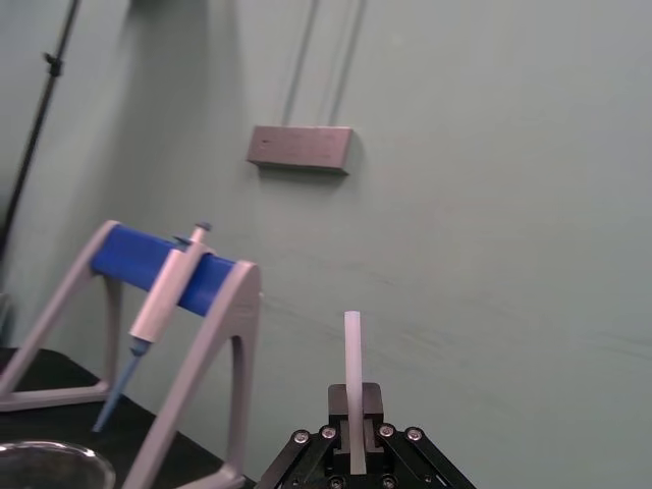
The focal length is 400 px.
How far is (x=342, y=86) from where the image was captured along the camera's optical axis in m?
0.88

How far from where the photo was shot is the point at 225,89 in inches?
41.97

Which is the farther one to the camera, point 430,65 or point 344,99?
point 344,99

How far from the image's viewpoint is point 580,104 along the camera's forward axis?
0.64 meters

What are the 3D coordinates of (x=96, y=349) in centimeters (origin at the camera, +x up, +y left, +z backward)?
(-29.5, 69.6, -118.5)

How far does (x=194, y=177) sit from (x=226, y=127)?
15.9 centimetres

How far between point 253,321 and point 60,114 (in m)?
1.55

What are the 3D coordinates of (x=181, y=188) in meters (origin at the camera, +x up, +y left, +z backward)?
(0.169, 0.403, -1.090)

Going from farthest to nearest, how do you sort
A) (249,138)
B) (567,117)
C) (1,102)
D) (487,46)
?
(1,102), (249,138), (487,46), (567,117)

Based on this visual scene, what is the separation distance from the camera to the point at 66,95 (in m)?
1.52

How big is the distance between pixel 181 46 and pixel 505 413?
4.149ft

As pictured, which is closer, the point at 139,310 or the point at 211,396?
the point at 211,396

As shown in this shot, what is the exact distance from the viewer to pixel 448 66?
2.492 ft

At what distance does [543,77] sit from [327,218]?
1.515 ft

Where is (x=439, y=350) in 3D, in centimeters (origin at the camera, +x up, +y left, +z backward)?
(-17.1, -18.7, -68.3)

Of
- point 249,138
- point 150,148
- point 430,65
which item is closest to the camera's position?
point 430,65

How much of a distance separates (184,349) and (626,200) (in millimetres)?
940

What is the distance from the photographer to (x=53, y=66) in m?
0.96

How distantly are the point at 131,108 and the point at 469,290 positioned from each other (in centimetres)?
118.4

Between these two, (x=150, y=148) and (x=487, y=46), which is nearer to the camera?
(x=487, y=46)

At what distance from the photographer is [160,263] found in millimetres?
503

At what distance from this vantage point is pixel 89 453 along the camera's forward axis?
0.28 meters

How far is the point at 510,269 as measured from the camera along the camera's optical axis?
2.135ft
